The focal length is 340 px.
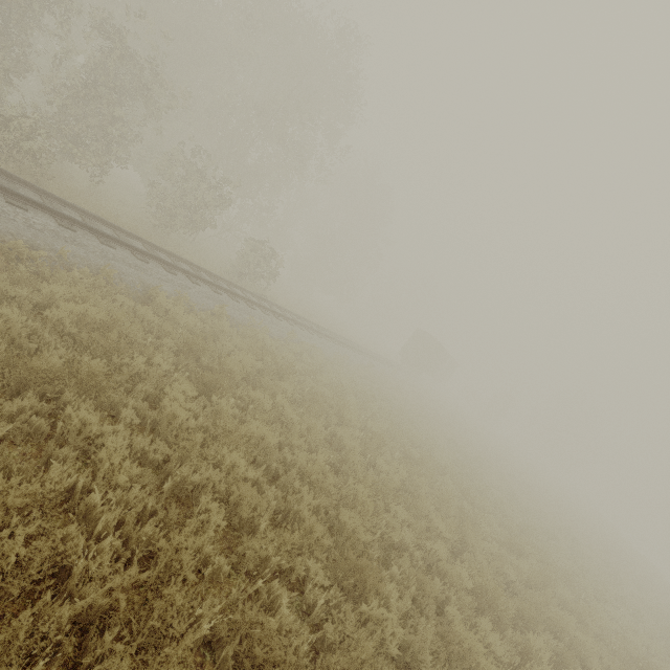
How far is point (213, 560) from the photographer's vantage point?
3805mm

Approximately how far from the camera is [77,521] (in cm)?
343

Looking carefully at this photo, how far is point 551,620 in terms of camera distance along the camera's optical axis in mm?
7430

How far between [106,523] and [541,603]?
32.3ft

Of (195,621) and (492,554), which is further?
(492,554)

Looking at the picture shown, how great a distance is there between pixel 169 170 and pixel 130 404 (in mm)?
14162

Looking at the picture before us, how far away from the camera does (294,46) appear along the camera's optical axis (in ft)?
72.7

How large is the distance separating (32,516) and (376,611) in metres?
3.88

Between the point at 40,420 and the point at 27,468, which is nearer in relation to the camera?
the point at 27,468

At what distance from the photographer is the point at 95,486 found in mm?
3514

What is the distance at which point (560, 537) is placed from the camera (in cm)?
1484

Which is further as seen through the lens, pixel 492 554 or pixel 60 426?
pixel 492 554

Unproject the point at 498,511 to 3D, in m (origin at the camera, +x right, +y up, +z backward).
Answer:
(6.25, -6.73, -12.77)

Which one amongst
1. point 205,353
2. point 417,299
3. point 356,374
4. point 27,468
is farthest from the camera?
point 417,299

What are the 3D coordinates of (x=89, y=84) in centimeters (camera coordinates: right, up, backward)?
(-907, 927, -1238)

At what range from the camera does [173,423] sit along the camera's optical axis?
5055mm

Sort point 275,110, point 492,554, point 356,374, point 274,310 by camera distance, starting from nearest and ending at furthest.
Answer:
point 492,554 → point 274,310 → point 356,374 → point 275,110

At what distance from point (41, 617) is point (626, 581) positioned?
76.7ft

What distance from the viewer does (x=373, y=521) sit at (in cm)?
614
